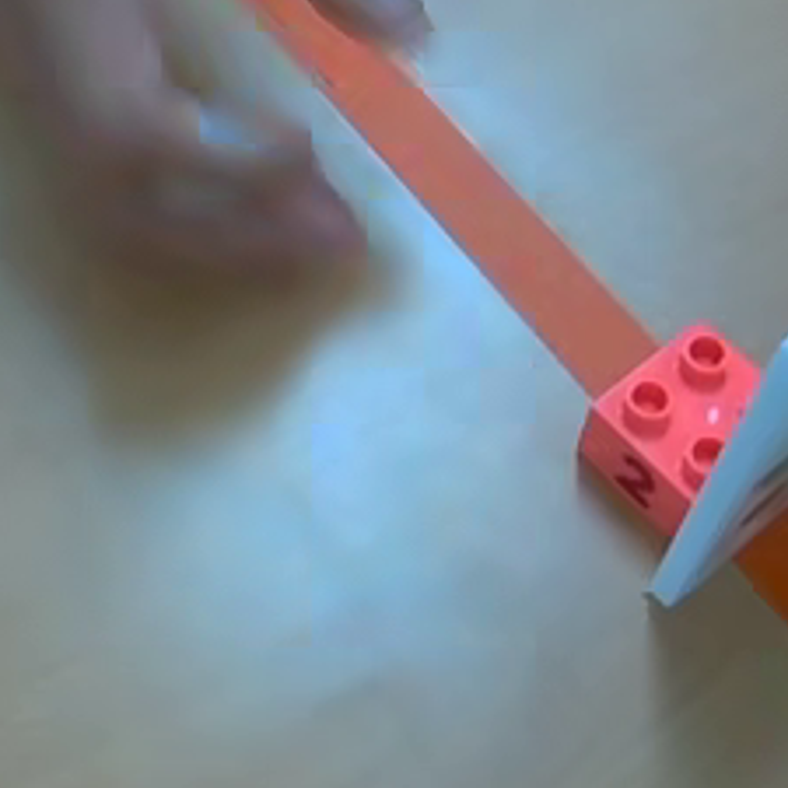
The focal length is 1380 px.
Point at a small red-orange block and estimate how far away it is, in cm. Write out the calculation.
Pixel: (656, 429)
Endpoints: (621, 493), (714, 329)
Size in the image = √((714 − 621)² + (493 − 329)²) = 189 px
Real size ≈ 3.6 cm
Depth = focal length × real size ÷ size in the image = 1380 × 3.6 ÷ 189 = 26.3 cm
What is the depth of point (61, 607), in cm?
26.5
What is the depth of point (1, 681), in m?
0.258
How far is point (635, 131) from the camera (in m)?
0.311
